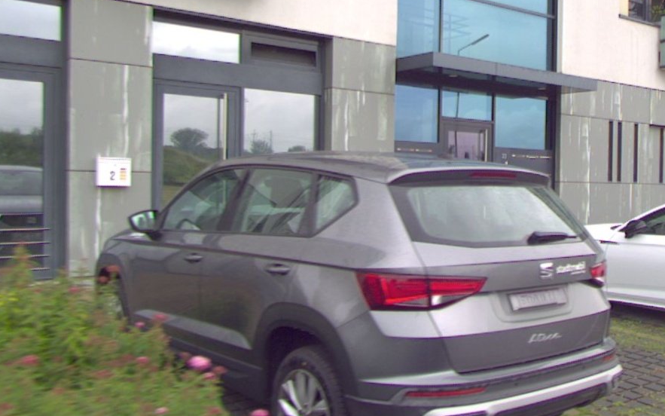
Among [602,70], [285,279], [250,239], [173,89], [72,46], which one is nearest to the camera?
[285,279]

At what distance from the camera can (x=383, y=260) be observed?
3.25 m

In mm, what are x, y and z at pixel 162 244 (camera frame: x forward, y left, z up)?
(5114, 1089, -227)

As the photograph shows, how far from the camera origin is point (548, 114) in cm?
1398

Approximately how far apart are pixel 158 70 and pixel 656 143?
1091 centimetres

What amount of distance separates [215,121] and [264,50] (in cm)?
129

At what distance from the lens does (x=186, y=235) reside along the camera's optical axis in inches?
199

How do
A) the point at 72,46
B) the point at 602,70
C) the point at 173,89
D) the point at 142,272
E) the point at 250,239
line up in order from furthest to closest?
1. the point at 602,70
2. the point at 173,89
3. the point at 72,46
4. the point at 142,272
5. the point at 250,239

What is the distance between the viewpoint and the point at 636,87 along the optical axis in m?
14.9

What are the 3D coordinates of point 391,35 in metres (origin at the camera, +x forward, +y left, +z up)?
(11.49, -0.93, 2.56)

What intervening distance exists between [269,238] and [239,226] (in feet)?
1.79

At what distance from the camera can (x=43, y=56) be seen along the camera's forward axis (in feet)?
30.0

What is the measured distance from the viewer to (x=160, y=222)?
17.0 feet

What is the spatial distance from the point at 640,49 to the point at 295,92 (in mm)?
8191

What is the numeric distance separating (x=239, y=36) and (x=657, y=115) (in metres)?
9.62

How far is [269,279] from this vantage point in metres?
3.94

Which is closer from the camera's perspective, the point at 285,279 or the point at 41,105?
the point at 285,279

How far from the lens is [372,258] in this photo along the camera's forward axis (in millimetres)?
3277

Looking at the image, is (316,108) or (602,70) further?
(602,70)

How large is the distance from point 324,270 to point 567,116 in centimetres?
1128

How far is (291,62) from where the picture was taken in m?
10.9

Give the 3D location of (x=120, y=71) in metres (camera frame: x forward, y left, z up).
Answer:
(9.44, 2.50, 1.58)

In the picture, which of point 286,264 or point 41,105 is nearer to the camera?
point 286,264
